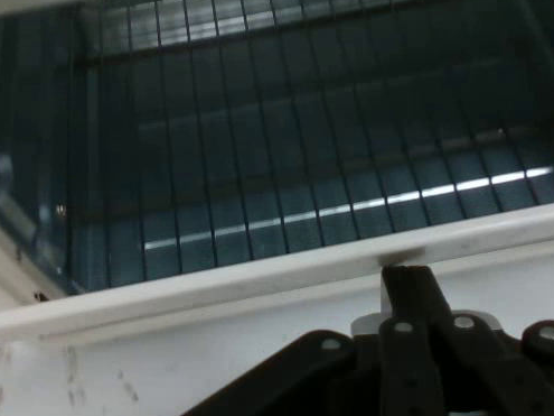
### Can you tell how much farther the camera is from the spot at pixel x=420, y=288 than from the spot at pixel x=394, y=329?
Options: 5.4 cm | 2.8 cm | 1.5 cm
2.8 cm

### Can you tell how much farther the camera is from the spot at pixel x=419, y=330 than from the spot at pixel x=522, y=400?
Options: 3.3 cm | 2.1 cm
3.3 cm

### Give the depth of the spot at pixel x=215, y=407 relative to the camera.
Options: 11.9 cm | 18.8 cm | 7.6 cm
11.9 cm

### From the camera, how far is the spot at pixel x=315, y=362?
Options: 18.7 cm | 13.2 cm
13.2 cm

